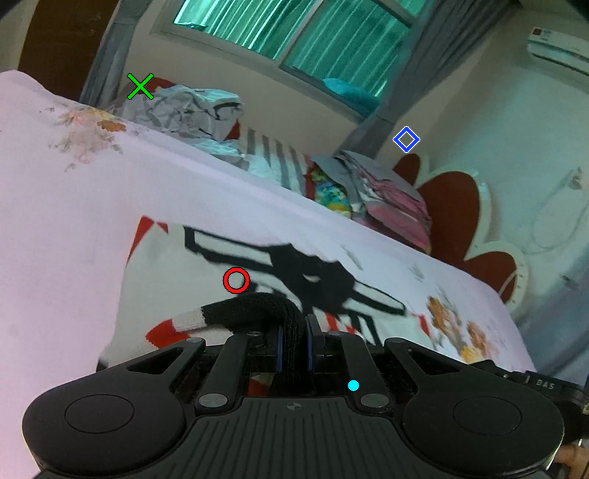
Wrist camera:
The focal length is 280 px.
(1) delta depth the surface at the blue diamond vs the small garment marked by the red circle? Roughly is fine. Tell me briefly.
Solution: Estimated 62 inches.
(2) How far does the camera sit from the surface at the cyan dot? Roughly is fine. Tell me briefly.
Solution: Roughly 3 inches from the viewpoint.
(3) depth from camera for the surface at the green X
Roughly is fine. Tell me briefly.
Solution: It's about 50 inches away.
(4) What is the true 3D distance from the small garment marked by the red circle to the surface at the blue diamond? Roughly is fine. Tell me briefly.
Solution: Best guess: 81 inches.
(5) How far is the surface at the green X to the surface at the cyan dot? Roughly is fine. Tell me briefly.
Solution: I get 76 inches.
